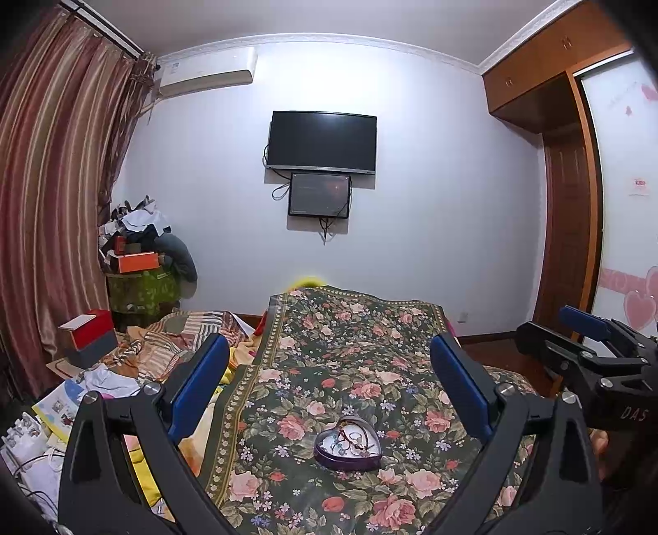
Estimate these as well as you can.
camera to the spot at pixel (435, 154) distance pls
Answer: About 5 feet.
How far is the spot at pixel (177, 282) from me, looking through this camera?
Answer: About 5 feet.
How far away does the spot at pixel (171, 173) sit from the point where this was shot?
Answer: About 5 feet.
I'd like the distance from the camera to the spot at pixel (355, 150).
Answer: About 5 feet.
